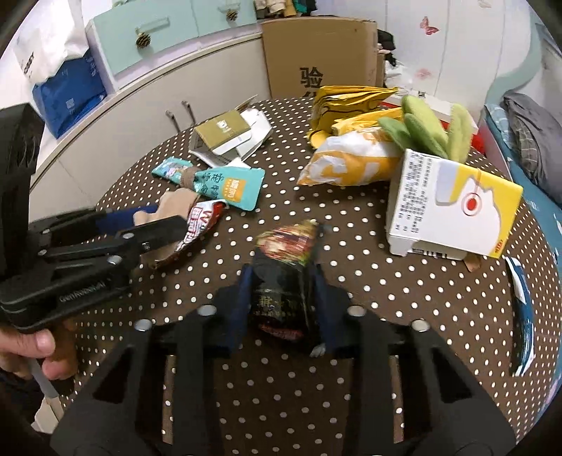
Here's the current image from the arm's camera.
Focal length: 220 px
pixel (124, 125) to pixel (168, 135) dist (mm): 164
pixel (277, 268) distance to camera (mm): 114
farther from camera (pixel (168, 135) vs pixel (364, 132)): pixel (168, 135)
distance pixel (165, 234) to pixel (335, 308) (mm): 108
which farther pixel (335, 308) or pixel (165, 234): pixel (165, 234)
